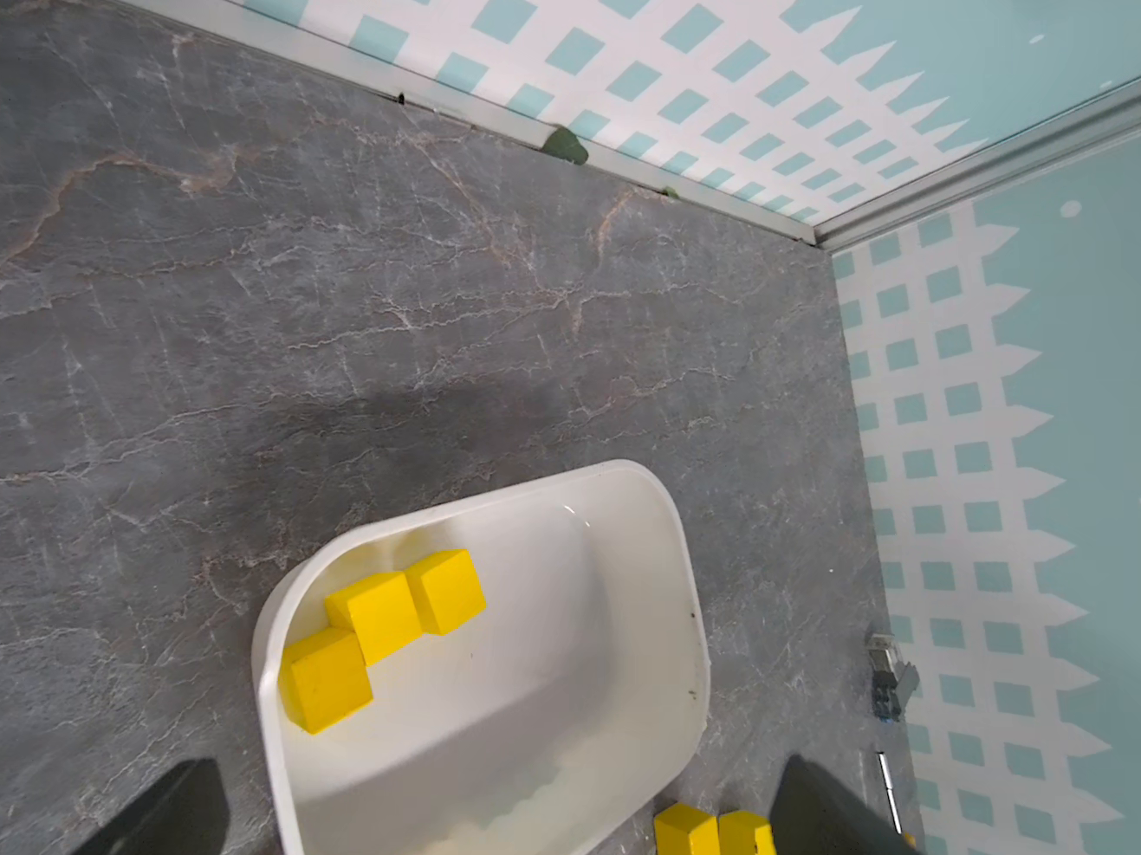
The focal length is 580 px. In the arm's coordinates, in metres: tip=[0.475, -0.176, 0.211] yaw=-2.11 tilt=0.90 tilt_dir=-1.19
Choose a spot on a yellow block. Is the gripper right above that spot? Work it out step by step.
Yellow block: pixel (443, 579)
Spot straight below the gripper: (264, 694)
Offset right in the picture: about 0.090 m
Offset up in the picture: about 0.038 m
Picture right, in the arm's axes = (cos(yaw), sin(yaw)) = (cos(-2.11), sin(-2.11)) = (-0.513, -0.858)
Picture up, in the arm's axes = (-sin(yaw), cos(yaw)) = (0.858, -0.513)
Move = offset right * picture right + offset up * picture up = 0.090 * (-0.513, -0.858) + 0.038 * (0.858, -0.513) = (-0.014, -0.097) m
New position = tip + move = (0.475, -0.176) + (-0.014, -0.097) = (0.461, -0.273) m
Distance to move = sqrt((-0.014)^2 + (-0.097)^2) = 0.098 m
Lined up (within 0.02 m)? 0.098 >= 0.02, so no
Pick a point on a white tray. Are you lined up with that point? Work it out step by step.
White tray: pixel (528, 727)
Spot straight below the gripper: (264, 694)
Offset right in the picture: about 0.169 m
Offset up in the picture: about -0.039 m
Picture right, in the arm's axes = (cos(yaw), sin(yaw)) = (cos(-2.11), sin(-2.11)) = (-0.513, -0.858)
Picture up, in the arm's axes = (-sin(yaw), cos(yaw)) = (0.858, -0.513)
Move = offset right * picture right + offset up * picture up = 0.169 * (-0.513, -0.858) + (-0.039) * (0.858, -0.513) = (-0.120, -0.125) m
New position = tip + move = (0.475, -0.176) + (-0.120, -0.125) = (0.355, -0.301) m
Distance to move = sqrt((-0.120)^2 + (-0.125)^2) = 0.173 m
Lined up (within 0.02 m)? 0.173 >= 0.02, so no
